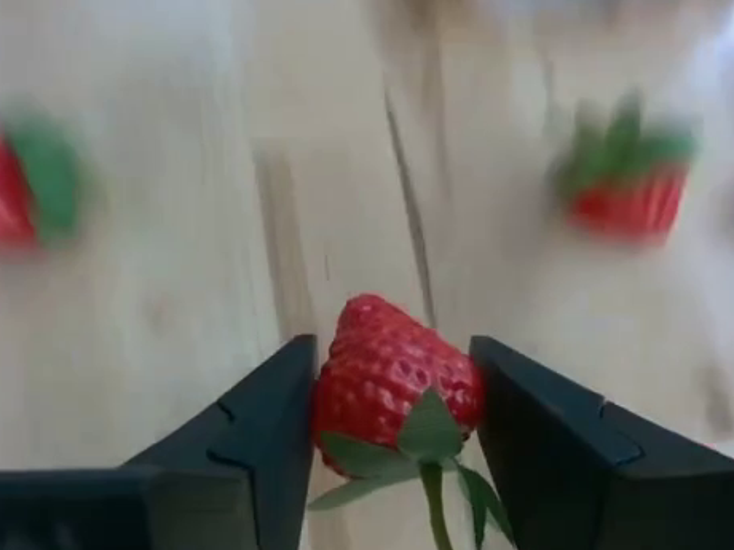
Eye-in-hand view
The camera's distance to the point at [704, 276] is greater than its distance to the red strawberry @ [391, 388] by 75mm.
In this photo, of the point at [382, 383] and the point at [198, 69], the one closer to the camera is the point at [382, 383].
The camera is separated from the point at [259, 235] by 149mm.
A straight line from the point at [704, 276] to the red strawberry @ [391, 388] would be 124mm long.
